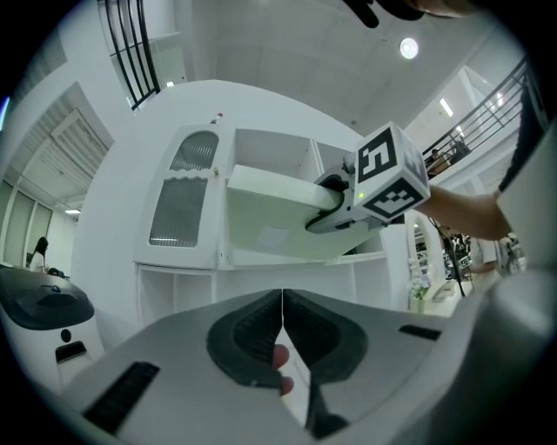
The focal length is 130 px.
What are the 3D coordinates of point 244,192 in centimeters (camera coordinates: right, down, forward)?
(-4.8, -4.1, 17.2)

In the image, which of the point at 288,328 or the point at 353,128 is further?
the point at 353,128

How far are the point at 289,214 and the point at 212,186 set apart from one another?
13.32 inches

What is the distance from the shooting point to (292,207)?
199 millimetres

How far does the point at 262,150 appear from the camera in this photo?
68.8cm

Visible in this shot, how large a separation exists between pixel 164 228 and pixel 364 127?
539.5 cm

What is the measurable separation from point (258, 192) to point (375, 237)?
24.36 inches

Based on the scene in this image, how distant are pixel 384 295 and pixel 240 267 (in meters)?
0.660

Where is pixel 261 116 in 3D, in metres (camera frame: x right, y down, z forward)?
(-0.165, -0.985, 1.007)

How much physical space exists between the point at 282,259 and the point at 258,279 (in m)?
0.256

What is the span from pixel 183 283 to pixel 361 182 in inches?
28.76

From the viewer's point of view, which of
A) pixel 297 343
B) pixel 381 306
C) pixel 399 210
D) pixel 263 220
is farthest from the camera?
pixel 381 306

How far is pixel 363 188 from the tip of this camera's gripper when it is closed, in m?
0.122

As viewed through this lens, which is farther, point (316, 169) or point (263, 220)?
point (316, 169)

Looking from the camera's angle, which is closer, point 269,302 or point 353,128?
point 269,302

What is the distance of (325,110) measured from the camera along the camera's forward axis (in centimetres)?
314.0

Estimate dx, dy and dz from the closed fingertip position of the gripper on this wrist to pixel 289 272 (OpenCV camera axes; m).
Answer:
(0.042, 0.197, 0.521)

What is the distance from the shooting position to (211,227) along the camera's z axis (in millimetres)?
373

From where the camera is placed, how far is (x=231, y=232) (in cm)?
25.1

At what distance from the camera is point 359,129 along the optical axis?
3.379 meters

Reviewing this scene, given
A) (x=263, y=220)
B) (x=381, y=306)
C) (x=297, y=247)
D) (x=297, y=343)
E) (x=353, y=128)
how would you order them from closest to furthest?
(x=297, y=343)
(x=263, y=220)
(x=297, y=247)
(x=381, y=306)
(x=353, y=128)

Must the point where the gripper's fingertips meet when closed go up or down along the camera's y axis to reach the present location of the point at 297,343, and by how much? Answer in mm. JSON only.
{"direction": "down", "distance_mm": 46}

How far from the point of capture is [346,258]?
1.483 feet

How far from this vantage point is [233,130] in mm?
525

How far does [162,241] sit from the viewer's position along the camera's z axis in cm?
33.1

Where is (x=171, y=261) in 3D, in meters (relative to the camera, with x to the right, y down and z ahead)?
(-0.318, 0.113, 0.312)

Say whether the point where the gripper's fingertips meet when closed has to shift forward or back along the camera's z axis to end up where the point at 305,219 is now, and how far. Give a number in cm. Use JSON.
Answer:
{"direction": "forward", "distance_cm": 11.3}
